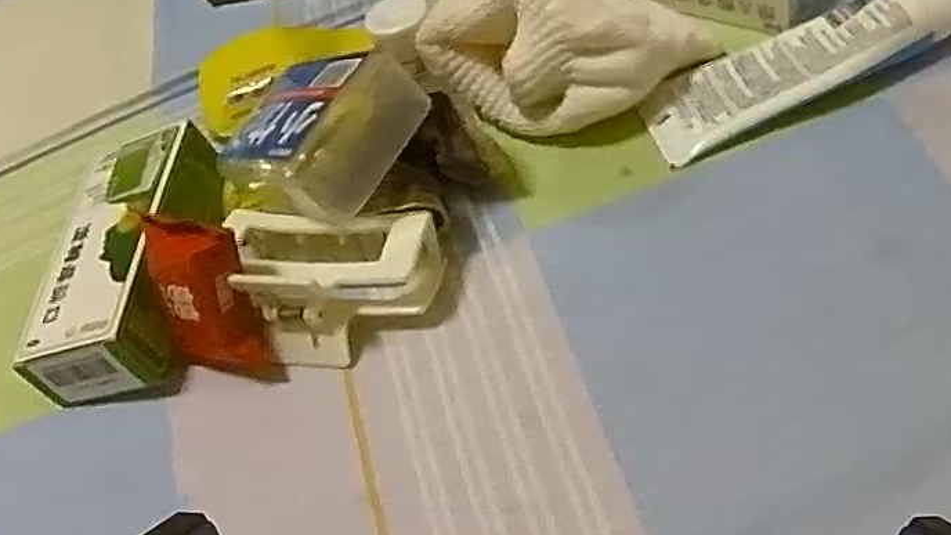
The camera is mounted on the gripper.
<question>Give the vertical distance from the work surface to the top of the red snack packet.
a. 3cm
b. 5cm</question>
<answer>b. 5cm</answer>
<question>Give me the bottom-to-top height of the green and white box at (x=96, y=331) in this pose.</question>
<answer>4cm</answer>
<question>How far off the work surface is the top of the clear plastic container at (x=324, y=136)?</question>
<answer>7cm</answer>
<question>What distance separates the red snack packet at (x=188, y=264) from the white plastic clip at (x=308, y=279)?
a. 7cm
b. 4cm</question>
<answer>b. 4cm</answer>
